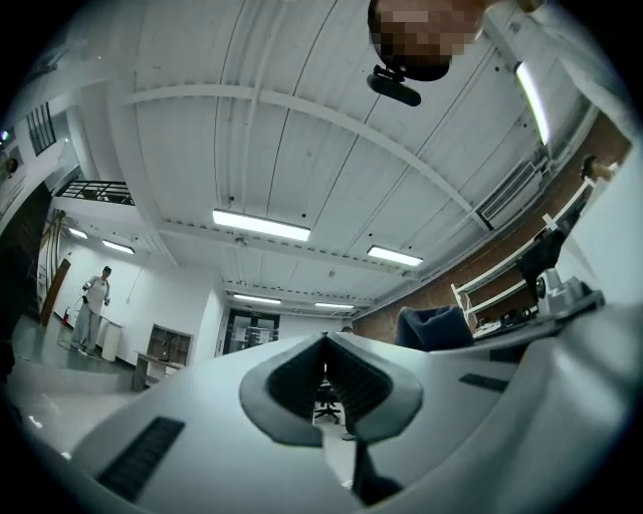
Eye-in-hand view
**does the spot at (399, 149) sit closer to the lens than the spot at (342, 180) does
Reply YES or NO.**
YES

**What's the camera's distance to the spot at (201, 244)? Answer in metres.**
2.49 m

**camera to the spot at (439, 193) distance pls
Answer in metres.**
1.78 m

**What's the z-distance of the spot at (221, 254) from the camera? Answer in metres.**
2.79 m

